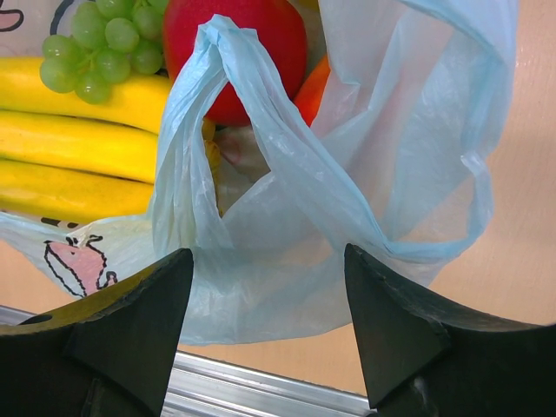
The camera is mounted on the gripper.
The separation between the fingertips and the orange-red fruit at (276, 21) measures 10.8cm.
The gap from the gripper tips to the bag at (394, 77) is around 10.5cm.
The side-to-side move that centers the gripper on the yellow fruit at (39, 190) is 13.7cm to the left.
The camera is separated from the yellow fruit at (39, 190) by 20.1cm.
